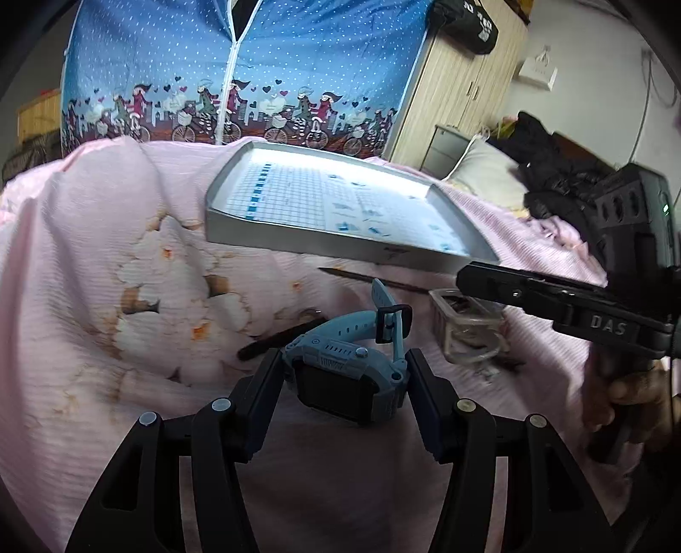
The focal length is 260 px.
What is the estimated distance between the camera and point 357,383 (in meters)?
0.094

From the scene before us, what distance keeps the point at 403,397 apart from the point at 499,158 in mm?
1076

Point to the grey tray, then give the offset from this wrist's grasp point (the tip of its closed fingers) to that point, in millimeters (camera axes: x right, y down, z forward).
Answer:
(297, 238), offset (-39, -78, 97)

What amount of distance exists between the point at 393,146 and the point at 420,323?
1.217 meters

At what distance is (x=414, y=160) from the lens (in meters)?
1.257

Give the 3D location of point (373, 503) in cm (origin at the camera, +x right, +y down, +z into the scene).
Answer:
(1.3, 8.8, 7.9)

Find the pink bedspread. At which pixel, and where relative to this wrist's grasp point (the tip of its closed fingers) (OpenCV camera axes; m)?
(127, 255), offset (-0.174, -0.061, 0.027)

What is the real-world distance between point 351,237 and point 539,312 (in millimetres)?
167

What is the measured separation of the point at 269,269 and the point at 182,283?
75 millimetres

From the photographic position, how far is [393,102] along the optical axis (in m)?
0.955

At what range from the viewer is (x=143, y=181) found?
22.0cm

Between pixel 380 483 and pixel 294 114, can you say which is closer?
pixel 380 483

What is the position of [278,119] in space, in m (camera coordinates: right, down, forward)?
(-0.240, -0.627, 0.815)

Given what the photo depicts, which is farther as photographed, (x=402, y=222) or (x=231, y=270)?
(x=402, y=222)

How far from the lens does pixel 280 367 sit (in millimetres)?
106

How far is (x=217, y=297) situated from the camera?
0.172 meters

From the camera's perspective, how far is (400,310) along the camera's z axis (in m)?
0.145

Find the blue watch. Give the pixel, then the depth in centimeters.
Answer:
(347, 374), 9.5 centimeters

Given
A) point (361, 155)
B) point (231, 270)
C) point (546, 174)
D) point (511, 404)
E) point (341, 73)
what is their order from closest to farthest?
point (511, 404) → point (231, 270) → point (546, 174) → point (341, 73) → point (361, 155)

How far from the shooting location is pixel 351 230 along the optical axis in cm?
29.3
